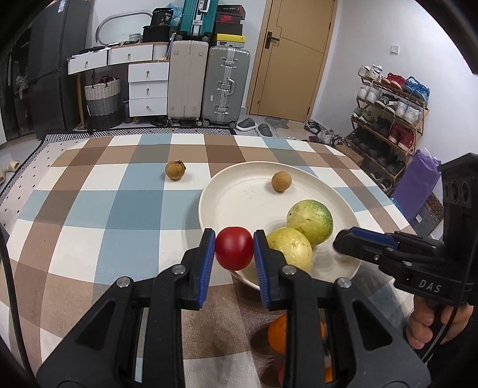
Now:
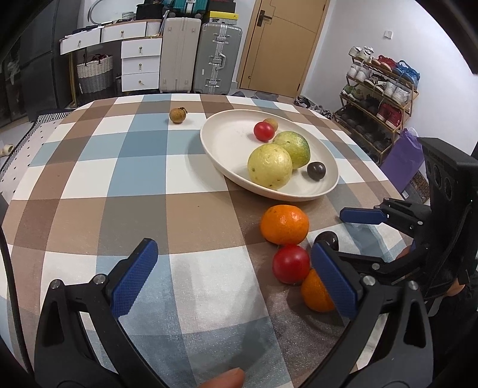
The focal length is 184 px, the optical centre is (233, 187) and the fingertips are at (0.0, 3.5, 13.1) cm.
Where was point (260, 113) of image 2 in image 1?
[271, 164]
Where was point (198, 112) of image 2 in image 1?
[200, 162]
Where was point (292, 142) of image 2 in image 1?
[314, 220]
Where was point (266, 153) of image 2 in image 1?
[281, 250]
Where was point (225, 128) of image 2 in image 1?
[231, 188]
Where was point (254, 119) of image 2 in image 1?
[265, 173]
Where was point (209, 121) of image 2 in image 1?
[211, 183]
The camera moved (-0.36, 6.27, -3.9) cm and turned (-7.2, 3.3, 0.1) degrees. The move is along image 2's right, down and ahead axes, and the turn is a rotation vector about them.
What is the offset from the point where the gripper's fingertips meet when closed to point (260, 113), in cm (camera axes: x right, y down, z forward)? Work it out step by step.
In image 1: (271, 164)
Lens distortion: too large to triangulate
Depth by eye ≈ 30.2 cm
Right of the camera ≈ 4.6 cm
Down from the camera ≈ -12.9 cm
Offset = (right, down, depth) - fingertips = (4.6, -12.9, 30.2) - (0.0, 3.5, 13.1) = (4.6, -16.4, 17.1) cm
Between the fingers? no
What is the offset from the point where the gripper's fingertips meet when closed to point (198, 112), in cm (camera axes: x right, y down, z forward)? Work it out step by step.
In image 1: (200, 162)
Lens distortion: too large to triangulate
Depth by eye ≈ 31.7 cm
Right of the camera ≈ -6.6 cm
Down from the camera ≈ -13.7 cm
Offset = (right, down, depth) - fingertips = (-6.6, -13.7, 31.7) - (0.0, 3.5, 13.1) = (-6.6, -17.2, 18.6) cm
Between the fingers? no
